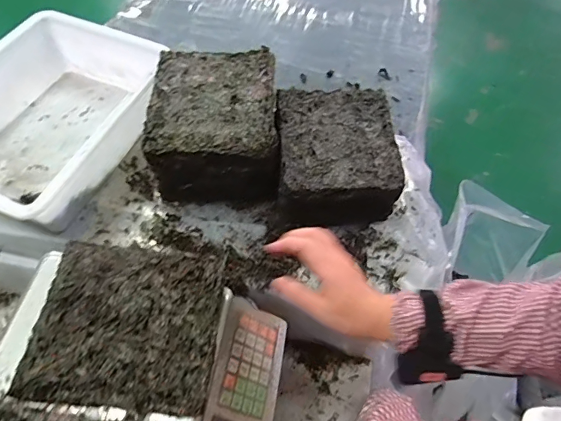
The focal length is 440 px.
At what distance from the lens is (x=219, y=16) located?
1073 millimetres

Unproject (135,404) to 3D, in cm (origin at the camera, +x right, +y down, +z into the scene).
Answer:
(-14.3, 19.2, 43.2)

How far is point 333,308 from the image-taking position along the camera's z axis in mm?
466

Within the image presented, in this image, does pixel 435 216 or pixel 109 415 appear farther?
pixel 435 216

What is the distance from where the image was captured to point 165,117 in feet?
2.00

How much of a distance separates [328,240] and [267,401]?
8.35 inches

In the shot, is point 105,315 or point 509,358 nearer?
point 509,358

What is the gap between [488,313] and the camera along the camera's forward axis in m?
0.43

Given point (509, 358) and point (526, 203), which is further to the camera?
point (526, 203)

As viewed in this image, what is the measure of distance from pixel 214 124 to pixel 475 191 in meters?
0.67

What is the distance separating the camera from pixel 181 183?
0.66m

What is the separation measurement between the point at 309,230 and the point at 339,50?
68.4 cm

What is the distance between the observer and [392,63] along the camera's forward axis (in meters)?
1.03

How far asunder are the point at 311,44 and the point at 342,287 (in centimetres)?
74.5

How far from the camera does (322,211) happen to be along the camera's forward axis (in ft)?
2.16

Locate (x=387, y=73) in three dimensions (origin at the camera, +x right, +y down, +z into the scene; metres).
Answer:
(0.245, -0.314, 1.004)

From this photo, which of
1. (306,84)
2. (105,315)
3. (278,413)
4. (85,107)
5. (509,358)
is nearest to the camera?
(509,358)

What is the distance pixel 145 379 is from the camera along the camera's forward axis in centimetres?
44.1

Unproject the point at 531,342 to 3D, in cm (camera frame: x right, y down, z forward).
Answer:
(23.7, 12.4, 41.3)

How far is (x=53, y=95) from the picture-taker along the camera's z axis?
80.6cm

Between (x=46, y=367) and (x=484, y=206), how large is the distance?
0.94m

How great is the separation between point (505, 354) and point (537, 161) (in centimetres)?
167.5

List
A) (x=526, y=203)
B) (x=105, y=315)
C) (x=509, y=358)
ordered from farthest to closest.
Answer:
(x=526, y=203), (x=105, y=315), (x=509, y=358)
